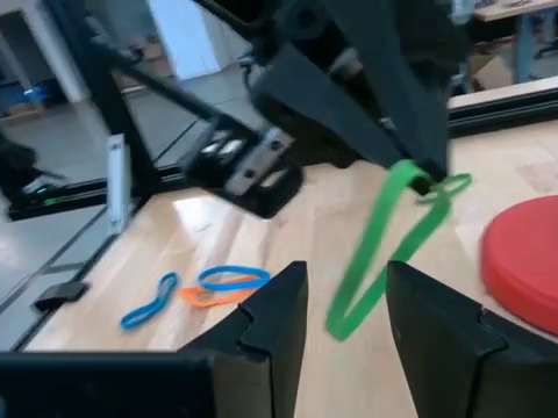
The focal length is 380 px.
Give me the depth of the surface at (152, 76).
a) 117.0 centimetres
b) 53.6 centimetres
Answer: b) 53.6 centimetres
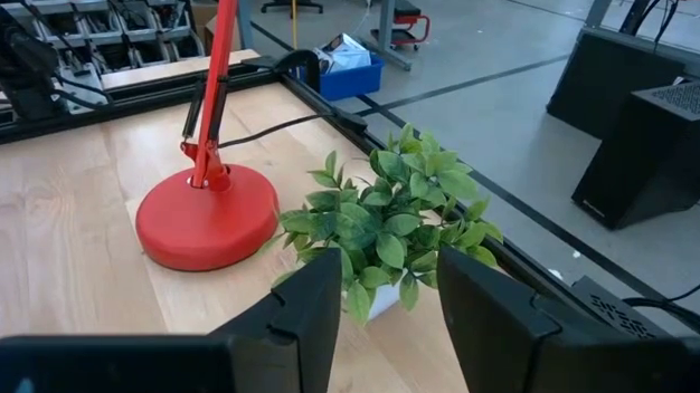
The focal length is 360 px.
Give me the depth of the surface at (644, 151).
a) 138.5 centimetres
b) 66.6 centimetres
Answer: a) 138.5 centimetres
